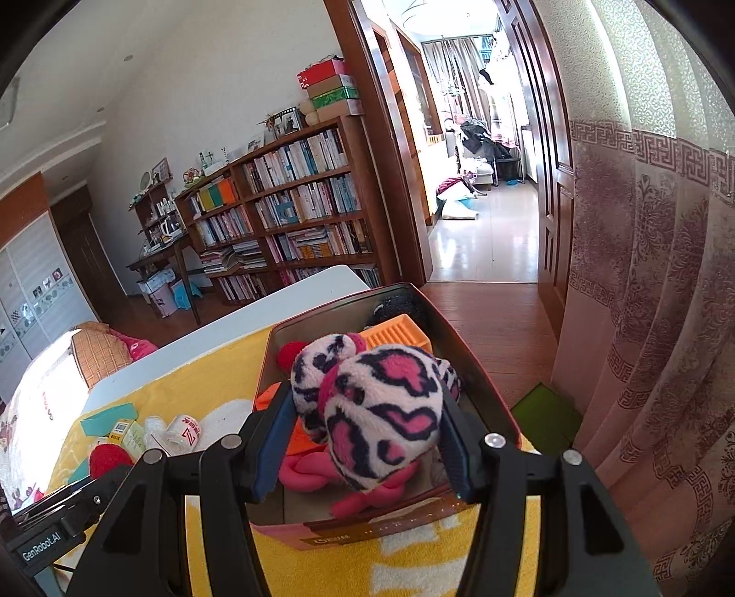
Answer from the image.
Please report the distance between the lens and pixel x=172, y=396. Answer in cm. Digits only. 36.4
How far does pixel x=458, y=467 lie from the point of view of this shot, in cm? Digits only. 7.3
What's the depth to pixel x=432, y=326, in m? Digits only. 0.280
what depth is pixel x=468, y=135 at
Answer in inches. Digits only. 133.9
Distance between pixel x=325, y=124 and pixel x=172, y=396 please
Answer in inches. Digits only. 52.0
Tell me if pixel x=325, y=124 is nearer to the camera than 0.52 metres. no
